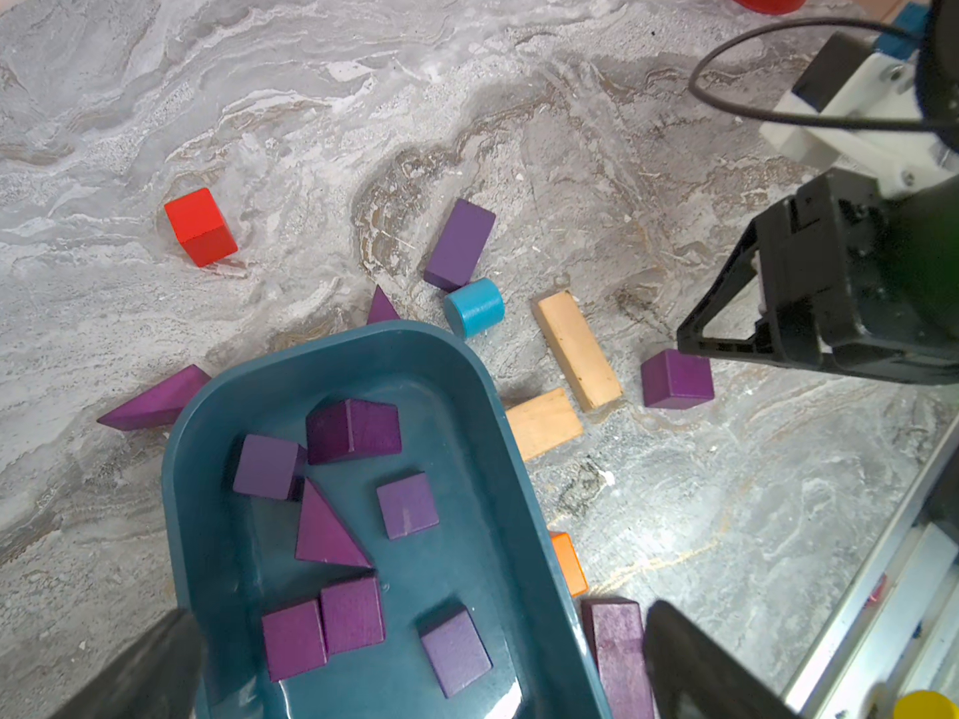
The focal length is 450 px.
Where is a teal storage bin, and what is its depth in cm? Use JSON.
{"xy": [363, 710], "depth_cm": 23.8}
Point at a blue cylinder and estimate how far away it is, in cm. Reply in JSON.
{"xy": [475, 305], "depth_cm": 27.6}
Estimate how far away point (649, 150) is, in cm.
35.2
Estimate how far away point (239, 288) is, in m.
0.300
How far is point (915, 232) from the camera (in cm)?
16.2
